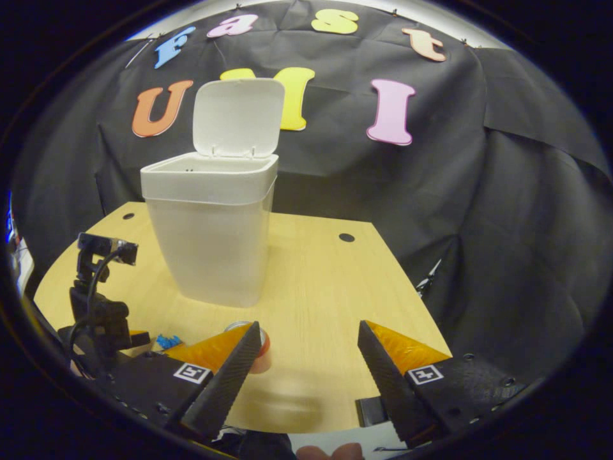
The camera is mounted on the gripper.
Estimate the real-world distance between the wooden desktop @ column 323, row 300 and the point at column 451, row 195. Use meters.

0.706 meters.

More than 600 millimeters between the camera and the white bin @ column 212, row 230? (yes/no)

No.

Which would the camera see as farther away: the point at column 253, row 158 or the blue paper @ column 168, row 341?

The point at column 253, row 158.

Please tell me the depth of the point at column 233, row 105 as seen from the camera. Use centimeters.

31.9 centimeters.

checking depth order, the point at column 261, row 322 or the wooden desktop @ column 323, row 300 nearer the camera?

The point at column 261, row 322.

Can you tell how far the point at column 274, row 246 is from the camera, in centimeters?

57.6 centimeters.

